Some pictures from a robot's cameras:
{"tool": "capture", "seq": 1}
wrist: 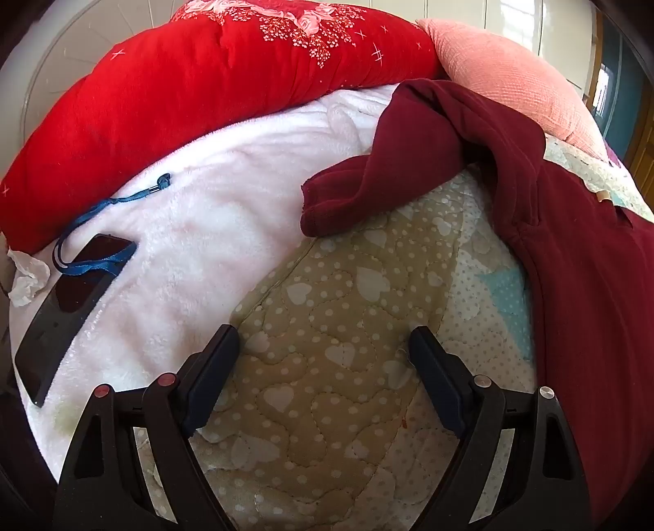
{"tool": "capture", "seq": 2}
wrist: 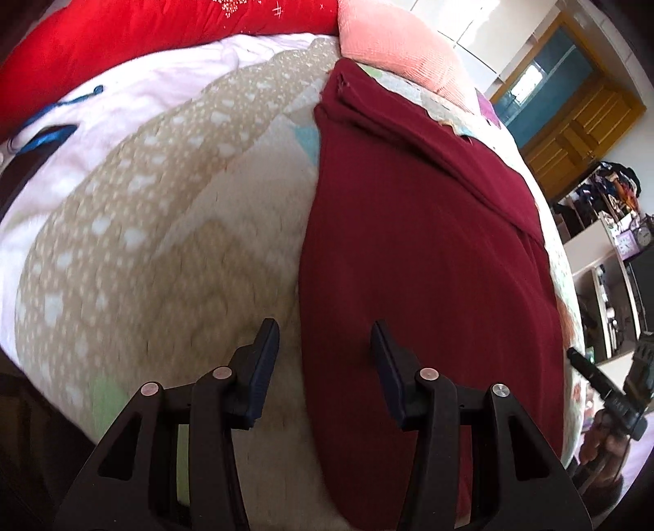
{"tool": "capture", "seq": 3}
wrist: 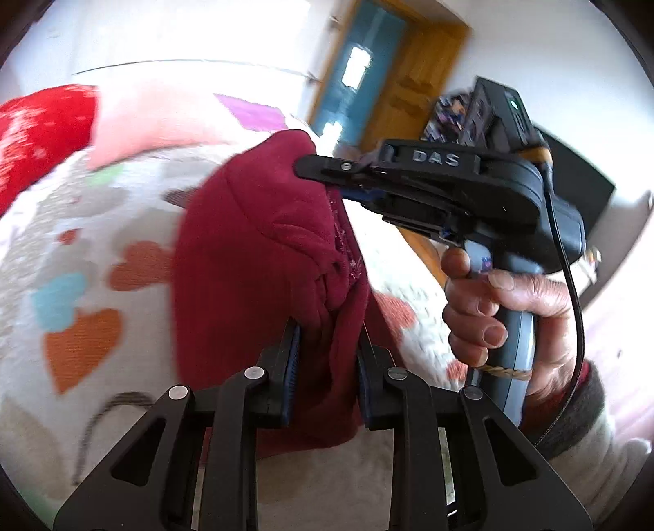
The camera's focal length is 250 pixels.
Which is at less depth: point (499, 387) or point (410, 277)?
Going with point (499, 387).
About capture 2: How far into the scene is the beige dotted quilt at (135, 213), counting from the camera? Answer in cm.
Its depth is about 11.7 cm.
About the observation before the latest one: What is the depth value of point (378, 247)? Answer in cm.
About 16.3 cm from the camera.
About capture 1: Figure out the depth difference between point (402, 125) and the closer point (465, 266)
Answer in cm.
2.7 cm behind.
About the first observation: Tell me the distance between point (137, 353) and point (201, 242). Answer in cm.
Approximately 8.2 cm.
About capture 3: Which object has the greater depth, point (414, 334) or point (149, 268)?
The more distant is point (414, 334).
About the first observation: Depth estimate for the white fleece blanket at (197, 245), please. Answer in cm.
14.9 cm or so.
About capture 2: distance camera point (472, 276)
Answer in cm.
About 17.7 cm.
